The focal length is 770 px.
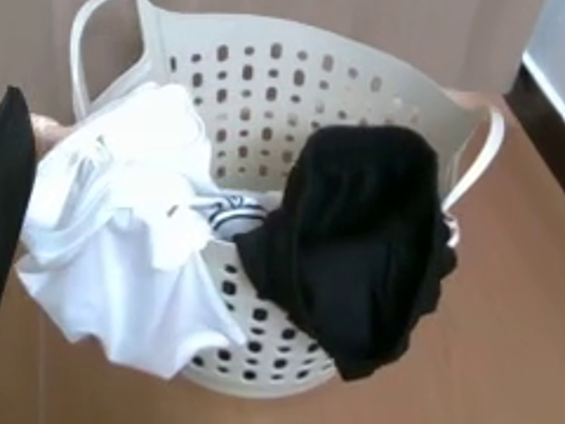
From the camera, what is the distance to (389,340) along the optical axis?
63.2 centimetres

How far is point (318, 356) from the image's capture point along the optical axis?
0.869 m

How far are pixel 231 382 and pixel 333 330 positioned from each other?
0.293m

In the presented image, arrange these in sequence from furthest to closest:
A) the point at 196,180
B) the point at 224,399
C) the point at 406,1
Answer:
the point at 406,1, the point at 224,399, the point at 196,180

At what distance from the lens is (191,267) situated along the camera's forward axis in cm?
69.9

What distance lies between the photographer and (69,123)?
1225 mm

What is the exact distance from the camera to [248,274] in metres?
0.681

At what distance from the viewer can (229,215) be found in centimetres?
77.2

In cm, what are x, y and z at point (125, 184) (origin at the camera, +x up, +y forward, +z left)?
(2.5, 69.5, 14.3)

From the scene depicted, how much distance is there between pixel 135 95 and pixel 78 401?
40.3 cm

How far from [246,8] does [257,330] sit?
0.557 m

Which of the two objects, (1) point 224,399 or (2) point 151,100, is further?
(1) point 224,399

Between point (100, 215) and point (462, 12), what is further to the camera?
point (462, 12)

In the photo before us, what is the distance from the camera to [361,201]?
736 millimetres

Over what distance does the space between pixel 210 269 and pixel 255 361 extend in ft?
0.571

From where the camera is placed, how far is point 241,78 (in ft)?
3.285

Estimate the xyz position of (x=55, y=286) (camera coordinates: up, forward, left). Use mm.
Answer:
(-67, 700, 208)

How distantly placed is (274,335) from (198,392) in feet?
0.659

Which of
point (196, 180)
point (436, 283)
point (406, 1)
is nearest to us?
point (436, 283)

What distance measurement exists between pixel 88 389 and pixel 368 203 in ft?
1.456

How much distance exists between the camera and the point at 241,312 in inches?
30.32

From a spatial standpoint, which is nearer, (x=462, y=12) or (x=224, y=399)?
(x=224, y=399)

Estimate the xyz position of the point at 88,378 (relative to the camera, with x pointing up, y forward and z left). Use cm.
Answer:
(-20.5, 95.8, 24.1)
